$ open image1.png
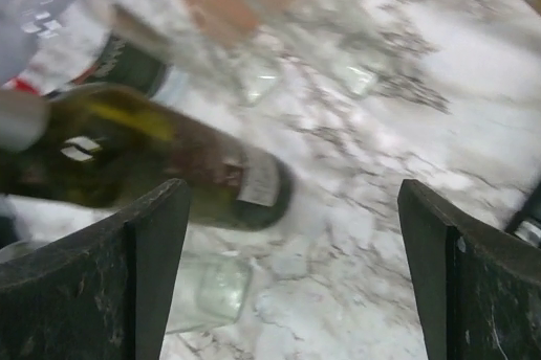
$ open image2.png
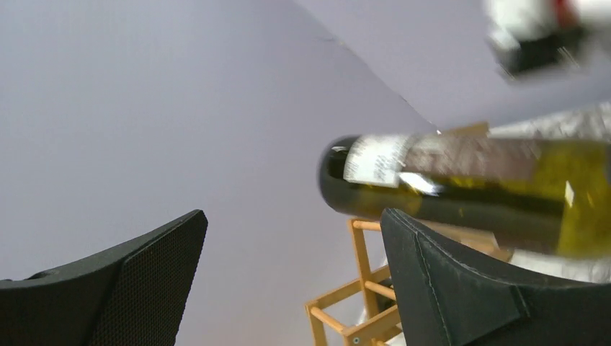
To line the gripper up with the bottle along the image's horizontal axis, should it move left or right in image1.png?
Left
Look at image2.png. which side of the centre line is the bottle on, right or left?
Right
